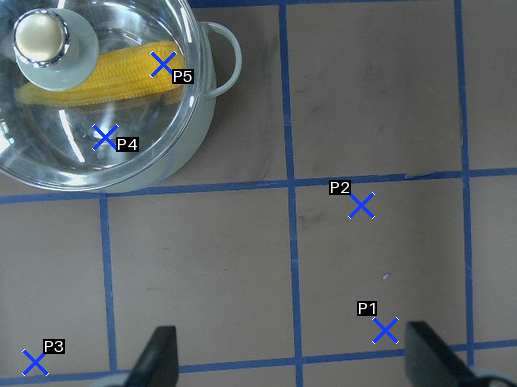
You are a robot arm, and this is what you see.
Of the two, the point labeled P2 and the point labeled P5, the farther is the point labeled P2.
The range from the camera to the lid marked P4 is 0.412 meters.
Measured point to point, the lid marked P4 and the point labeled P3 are 0.318 meters apart.
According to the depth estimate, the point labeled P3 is 0.484 meters from the camera.
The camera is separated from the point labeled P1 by 0.505 meters.
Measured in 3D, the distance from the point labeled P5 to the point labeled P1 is 0.436 meters.
